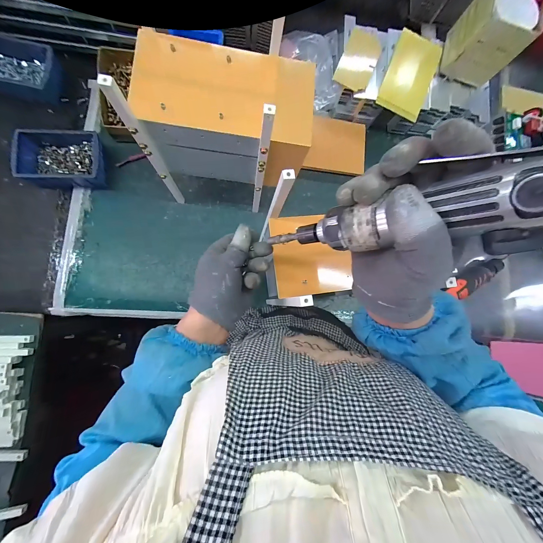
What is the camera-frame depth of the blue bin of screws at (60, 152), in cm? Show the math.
Edges: (10, 158), (104, 160)
Actual size across the line of sight: about 18.7 cm
Size in pixels = sqrt((104 - 10)^2 + (160 - 158)^2) = 94 px
Focal length: about 240 px
Distance from the camera = focal length * actual size / size in pixels = 240 * 18.7 / 94 = 47.7 cm
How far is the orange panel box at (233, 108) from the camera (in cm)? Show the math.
Edges: (128, 93), (312, 133)
Actual size across the line of sight: about 27.5 cm
Size in pixels = sqrt((312 - 128)^2 + (133 - 93)^2) = 188 px
Distance from the camera = focal length * actual size / size in pixels = 240 * 27.5 / 188 = 35.1 cm
